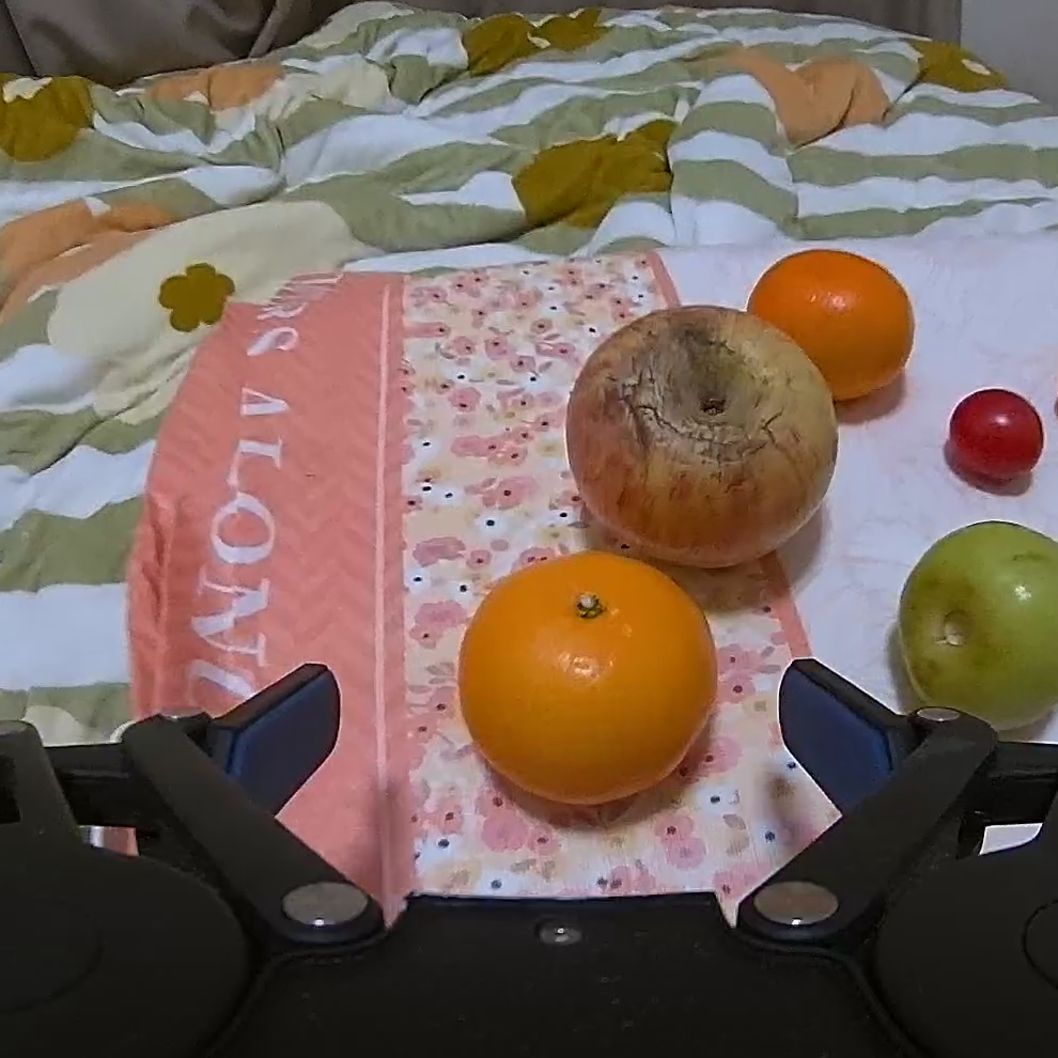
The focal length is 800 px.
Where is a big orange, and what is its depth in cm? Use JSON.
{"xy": [588, 674], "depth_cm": 15.9}
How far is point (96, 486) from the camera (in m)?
0.51
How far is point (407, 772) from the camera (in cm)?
18.9
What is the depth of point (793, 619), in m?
0.21
